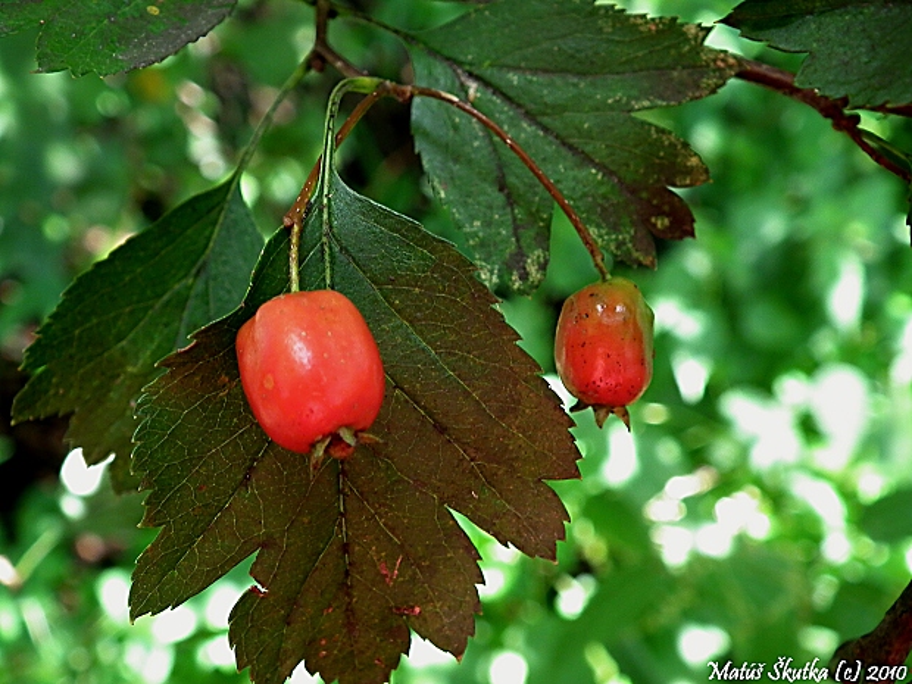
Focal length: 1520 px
Give me the longest visible dimension of the leaf stem seen at x=331, y=156.
0.7in
will need to grip the hawthorn fruit seen at x=311, y=372, how wide is it
0.5in
